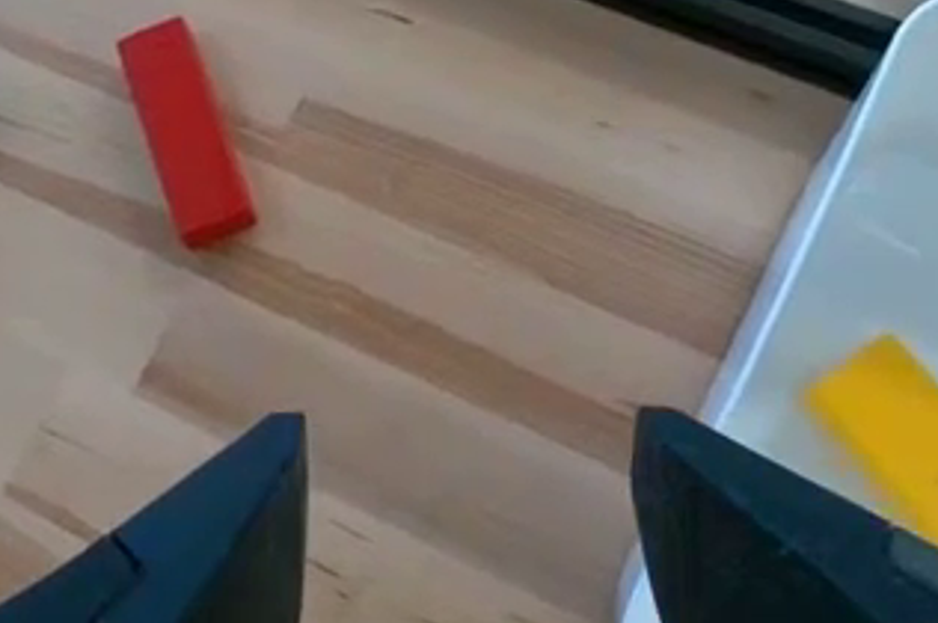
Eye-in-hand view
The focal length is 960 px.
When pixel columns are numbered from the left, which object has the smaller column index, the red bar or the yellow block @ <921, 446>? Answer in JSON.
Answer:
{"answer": "the red bar"}
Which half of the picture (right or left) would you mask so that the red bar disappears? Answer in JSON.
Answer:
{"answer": "left"}
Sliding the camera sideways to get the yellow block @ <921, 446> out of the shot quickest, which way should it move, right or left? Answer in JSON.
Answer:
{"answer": "left"}
